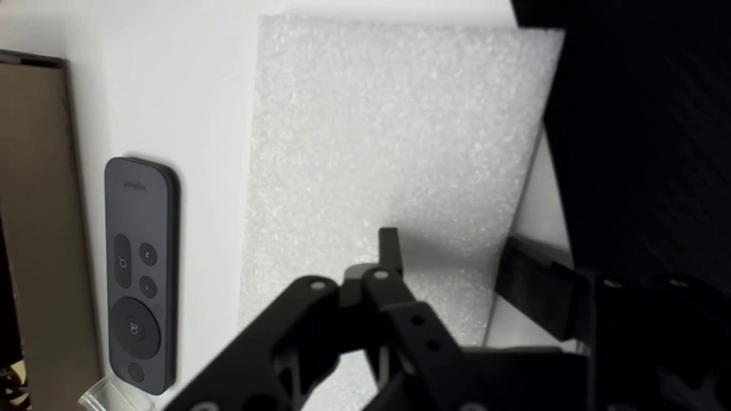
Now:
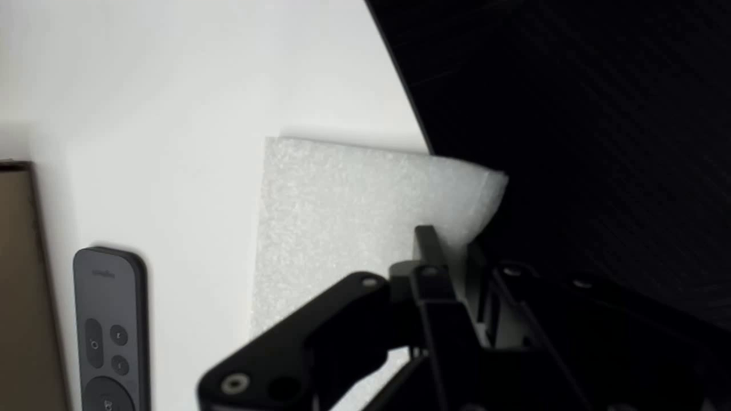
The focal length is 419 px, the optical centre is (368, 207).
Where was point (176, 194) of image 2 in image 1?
[216, 100]
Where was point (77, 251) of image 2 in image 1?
[110, 159]
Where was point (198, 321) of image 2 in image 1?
[231, 247]
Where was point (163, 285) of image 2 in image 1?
[197, 204]
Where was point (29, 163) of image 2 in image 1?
[64, 60]
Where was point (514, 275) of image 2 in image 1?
on the gripper
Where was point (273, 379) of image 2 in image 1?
on the gripper
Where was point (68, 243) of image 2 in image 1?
[101, 149]
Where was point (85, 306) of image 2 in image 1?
[115, 220]
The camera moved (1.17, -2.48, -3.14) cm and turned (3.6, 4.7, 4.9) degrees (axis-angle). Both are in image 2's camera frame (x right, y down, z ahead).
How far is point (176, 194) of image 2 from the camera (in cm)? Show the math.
Same point in image 1: (216, 100)
Lens distortion: small
Corrected for the turn = (216, 100) rotated by (-3.6, -4.7, -4.9) degrees = (170, 139)
Shift in y = 139 - 194 = -55 px
Pixels from centre = 139 - 207 = -68 px
Depth = (focal length * move down - pixels from centre * move ahead) / shift = (419 * (-2.48) - (-68) * (-3.14)) / (-55) = (-1039.12 - 213.52) / (-55) = -1252.64 / (-55) = 22.8 cm
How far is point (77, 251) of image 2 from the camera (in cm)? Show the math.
Same point in image 1: (110, 159)
Lens distortion: small
Corrected for the turn = (110, 159) rotated by (-3.6, -4.7, -4.9) degrees = (59, 208)
Shift in y = 208 - 251 = -43 px
Pixels from centre = 208 - 207 = 1 px
Depth = (focal length * move down - pixels from centre * move ahead) / shift = (419 * (-2.48) - 1 * (-3.14)) / (-43) = (-1039.12 - (-3.14)) / (-43) = -1035.98 / (-43) = 24.1 cm
